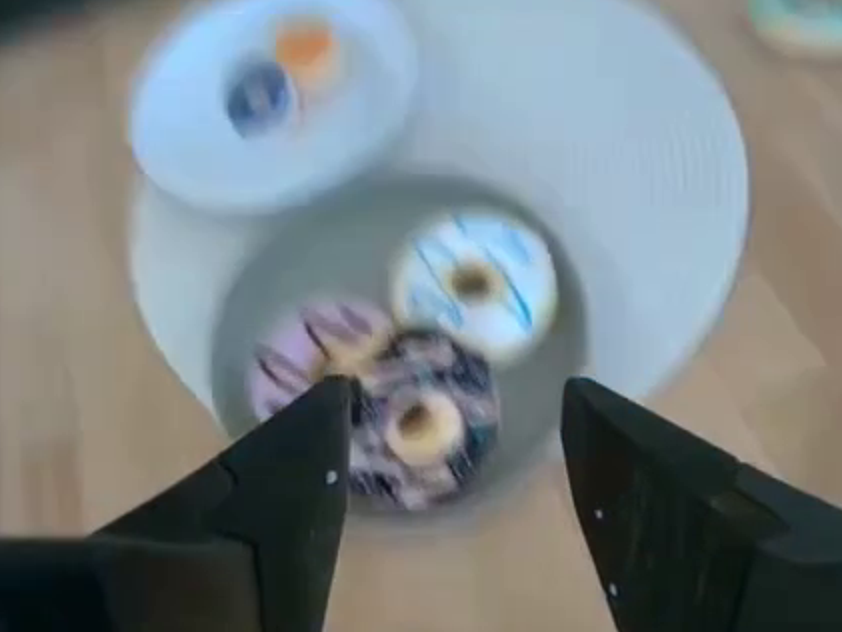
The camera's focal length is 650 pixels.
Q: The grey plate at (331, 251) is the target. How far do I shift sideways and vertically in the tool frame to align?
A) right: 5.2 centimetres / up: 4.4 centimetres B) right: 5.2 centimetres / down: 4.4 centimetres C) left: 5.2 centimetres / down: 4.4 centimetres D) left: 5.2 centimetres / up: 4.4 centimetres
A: C) left: 5.2 centimetres / down: 4.4 centimetres
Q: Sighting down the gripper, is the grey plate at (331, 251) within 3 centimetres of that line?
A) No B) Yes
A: A) No
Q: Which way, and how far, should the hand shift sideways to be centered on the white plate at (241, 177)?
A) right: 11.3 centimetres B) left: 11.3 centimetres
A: B) left: 11.3 centimetres
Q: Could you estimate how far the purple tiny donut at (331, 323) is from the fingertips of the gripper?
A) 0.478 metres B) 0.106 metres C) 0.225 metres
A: C) 0.225 metres
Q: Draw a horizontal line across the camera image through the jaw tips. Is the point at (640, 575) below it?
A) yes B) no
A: A) yes
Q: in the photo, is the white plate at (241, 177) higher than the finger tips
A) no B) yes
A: B) yes
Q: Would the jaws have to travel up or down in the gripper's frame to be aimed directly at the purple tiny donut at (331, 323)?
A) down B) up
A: A) down
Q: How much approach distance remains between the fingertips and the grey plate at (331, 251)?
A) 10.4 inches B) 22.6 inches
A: A) 10.4 inches
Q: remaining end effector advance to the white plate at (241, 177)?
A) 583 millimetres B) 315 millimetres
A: B) 315 millimetres
